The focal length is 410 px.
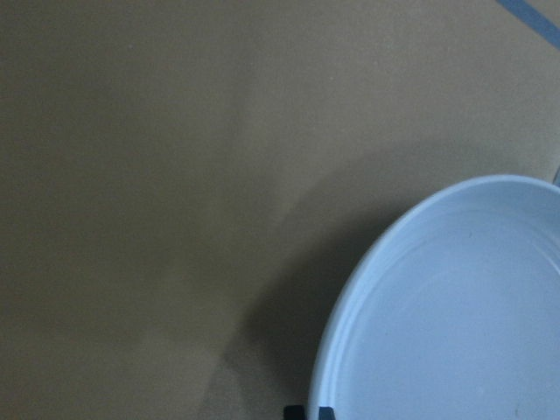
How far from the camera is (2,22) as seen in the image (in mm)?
137

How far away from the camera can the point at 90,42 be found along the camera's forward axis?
0.14 m

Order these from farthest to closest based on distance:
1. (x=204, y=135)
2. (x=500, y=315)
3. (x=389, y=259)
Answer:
(x=500, y=315)
(x=389, y=259)
(x=204, y=135)

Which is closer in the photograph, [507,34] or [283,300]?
[283,300]

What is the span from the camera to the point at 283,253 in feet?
0.58

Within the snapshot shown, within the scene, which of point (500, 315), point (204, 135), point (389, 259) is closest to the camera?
point (204, 135)

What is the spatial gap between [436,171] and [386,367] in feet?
0.32

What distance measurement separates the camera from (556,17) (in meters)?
0.21

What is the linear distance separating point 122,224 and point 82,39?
0.222 ft

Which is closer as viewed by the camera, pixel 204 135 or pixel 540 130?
pixel 204 135

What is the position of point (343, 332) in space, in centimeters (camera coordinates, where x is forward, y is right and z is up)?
(17.7, 2.7, -5.2)

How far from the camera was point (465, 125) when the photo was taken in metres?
0.20

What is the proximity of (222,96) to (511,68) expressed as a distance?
0.483ft

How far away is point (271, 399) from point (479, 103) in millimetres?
172

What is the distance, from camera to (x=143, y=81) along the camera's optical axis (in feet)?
0.50

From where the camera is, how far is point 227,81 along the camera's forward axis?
16.1 centimetres

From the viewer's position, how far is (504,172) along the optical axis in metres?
0.21

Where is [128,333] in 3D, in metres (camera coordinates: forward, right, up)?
(0.161, -0.060, -0.048)

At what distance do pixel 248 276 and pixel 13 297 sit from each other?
0.287 feet

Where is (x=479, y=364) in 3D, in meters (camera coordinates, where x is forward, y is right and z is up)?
(0.208, 0.101, -0.078)

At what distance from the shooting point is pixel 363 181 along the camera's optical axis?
18.5cm

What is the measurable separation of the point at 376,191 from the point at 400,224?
0.066 ft
